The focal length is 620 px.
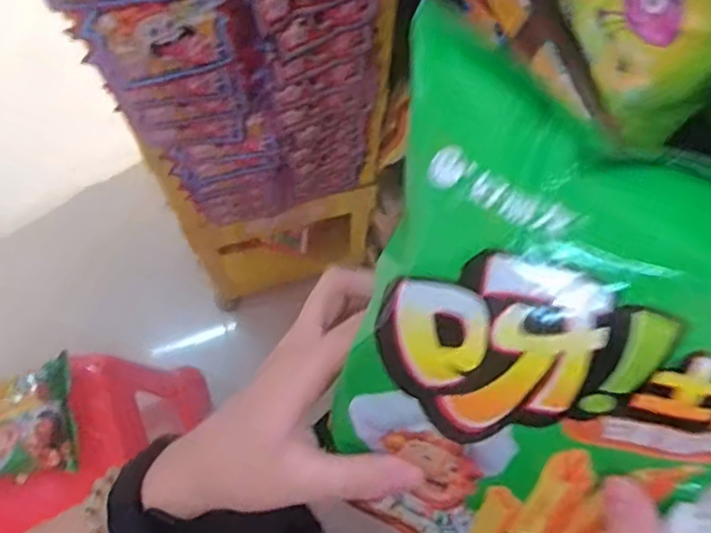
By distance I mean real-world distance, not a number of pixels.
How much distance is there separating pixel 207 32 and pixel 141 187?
91.0cm

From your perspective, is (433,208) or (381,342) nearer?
(433,208)

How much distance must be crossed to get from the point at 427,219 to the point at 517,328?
43mm

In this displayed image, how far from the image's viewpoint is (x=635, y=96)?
1.477ft

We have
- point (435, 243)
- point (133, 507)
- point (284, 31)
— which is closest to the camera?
point (435, 243)

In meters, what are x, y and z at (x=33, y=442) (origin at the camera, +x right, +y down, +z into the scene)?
(-0.407, 0.224, 0.784)

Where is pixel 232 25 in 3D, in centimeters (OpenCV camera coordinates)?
(-12.0, -23.5, 61.4)

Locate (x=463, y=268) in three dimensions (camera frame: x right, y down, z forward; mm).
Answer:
(32, 1, 187)

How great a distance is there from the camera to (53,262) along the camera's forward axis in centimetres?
143.9

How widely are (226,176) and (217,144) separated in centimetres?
8.6

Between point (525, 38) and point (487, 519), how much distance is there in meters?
0.436

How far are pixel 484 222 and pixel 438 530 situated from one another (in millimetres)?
148

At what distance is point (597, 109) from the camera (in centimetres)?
48.0

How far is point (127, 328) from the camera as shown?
1553 mm

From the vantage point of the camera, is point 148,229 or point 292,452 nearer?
point 292,452

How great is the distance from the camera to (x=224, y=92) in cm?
68.7

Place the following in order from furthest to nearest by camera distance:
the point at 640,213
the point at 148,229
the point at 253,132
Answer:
the point at 148,229
the point at 253,132
the point at 640,213

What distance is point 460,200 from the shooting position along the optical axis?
0.183 meters

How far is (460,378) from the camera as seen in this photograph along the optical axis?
20.8 centimetres

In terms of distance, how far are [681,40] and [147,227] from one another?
4.219 ft

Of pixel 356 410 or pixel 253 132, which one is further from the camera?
pixel 253 132

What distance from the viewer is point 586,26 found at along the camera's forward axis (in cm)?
46.5

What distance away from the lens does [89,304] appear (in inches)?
58.61
